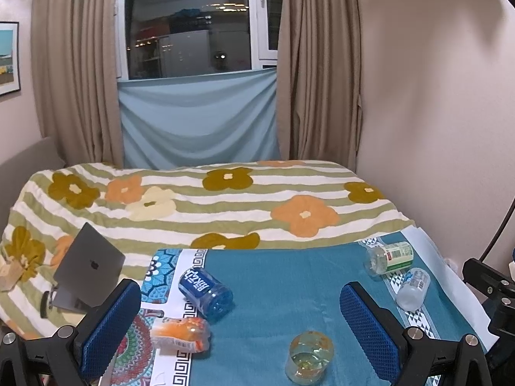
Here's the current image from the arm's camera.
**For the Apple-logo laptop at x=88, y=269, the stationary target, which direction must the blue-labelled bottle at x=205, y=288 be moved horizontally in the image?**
left

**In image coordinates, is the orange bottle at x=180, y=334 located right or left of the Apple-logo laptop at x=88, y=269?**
right

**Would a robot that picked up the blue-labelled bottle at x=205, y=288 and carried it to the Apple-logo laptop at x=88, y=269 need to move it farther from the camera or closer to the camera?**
farther

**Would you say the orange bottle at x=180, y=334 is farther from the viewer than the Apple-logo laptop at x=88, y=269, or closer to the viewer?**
closer

